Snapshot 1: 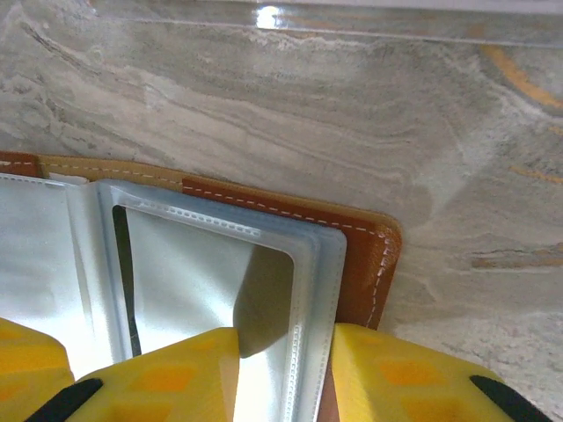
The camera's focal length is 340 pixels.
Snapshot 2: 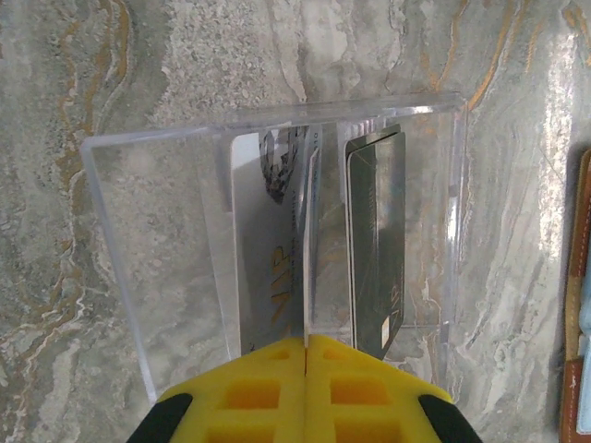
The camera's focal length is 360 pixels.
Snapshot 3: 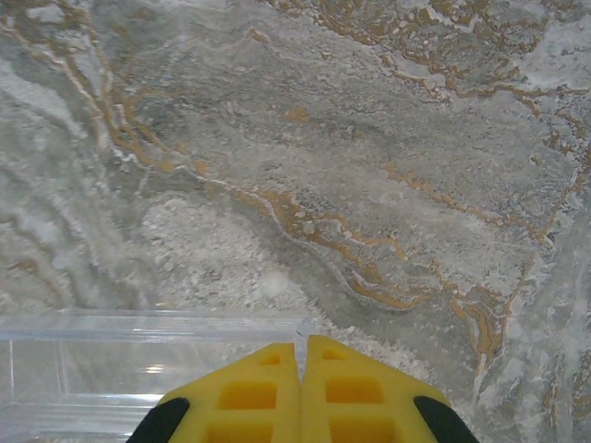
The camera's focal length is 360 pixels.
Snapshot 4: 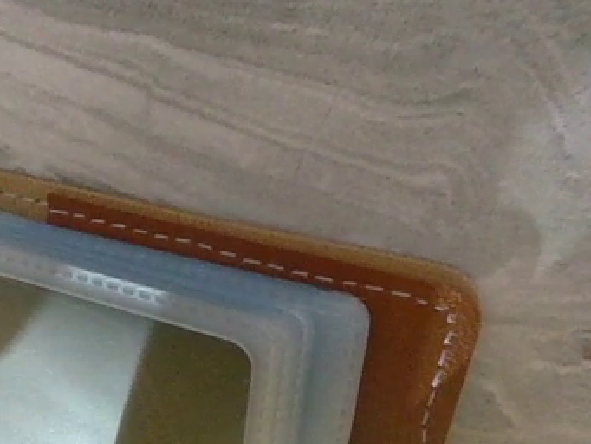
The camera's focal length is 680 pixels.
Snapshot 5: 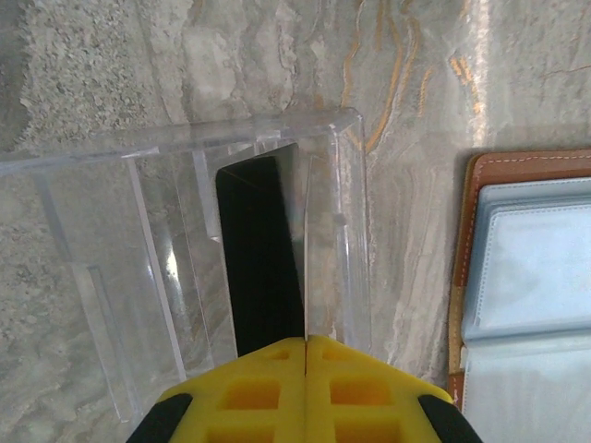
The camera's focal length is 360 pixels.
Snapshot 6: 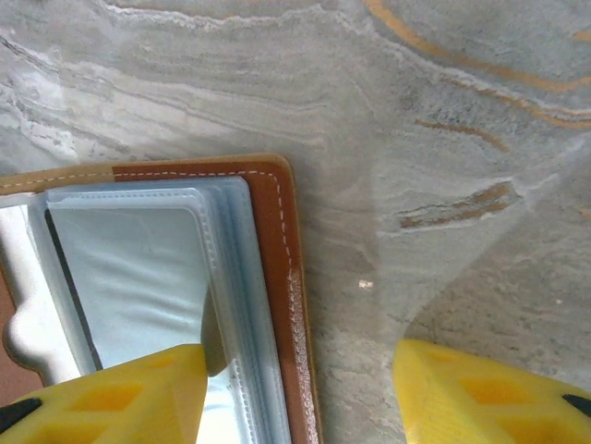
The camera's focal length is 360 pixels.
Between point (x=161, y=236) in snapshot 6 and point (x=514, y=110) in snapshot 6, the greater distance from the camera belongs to point (x=161, y=236) in snapshot 6.
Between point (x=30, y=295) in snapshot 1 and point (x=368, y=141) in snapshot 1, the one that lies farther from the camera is point (x=30, y=295) in snapshot 1.
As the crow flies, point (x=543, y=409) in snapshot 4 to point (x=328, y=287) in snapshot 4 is 3 centimetres.
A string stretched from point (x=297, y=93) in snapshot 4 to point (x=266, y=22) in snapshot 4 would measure 1 centimetre.
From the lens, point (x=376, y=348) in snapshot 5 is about 17 centimetres away.
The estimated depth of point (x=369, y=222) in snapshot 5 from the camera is 15 centimetres.
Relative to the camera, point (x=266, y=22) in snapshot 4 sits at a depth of 8 centimetres.
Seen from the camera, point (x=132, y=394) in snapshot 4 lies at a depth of 9 centimetres.
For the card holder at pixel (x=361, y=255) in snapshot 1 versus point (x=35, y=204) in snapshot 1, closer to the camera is the card holder at pixel (x=361, y=255) in snapshot 1.
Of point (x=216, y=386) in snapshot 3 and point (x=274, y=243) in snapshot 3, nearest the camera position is point (x=216, y=386) in snapshot 3.
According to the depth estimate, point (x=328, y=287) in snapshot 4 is 8 centimetres from the camera.
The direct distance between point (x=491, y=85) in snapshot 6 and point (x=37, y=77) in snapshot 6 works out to 12 centimetres.
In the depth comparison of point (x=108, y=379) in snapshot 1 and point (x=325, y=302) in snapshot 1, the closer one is point (x=108, y=379) in snapshot 1.
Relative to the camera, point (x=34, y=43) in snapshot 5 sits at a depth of 12 centimetres.
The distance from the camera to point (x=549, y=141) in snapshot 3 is 15 centimetres.
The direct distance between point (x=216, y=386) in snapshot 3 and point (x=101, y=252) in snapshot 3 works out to 12 centimetres.
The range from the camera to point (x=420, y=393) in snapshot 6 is 8 centimetres.
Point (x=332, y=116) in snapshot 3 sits 16 centimetres from the camera.
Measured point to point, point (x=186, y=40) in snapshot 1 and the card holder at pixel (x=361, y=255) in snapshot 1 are 7 centimetres apart.
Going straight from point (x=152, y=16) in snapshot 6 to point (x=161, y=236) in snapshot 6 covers 5 centimetres.
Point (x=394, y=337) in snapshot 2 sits 16 centimetres from the camera.
